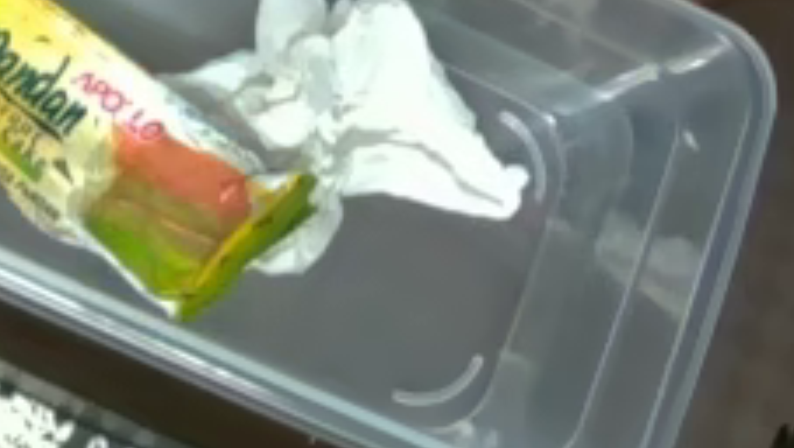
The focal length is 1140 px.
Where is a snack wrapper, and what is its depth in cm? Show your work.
Pixel: (124, 176)
Opposite edges: (36, 223), (143, 72)
Size in the image = √((143 − 36)² + (223 − 72)²) = 185 px
True size ≈ 5.5 cm
Depth = focal length × true size / size in the image = 1140 × 5.5 / 185 = 33.9 cm
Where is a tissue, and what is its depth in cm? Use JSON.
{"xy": [341, 96], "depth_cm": 33.9}
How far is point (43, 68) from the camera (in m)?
0.347
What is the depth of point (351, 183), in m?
0.352
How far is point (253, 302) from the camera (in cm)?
35.7
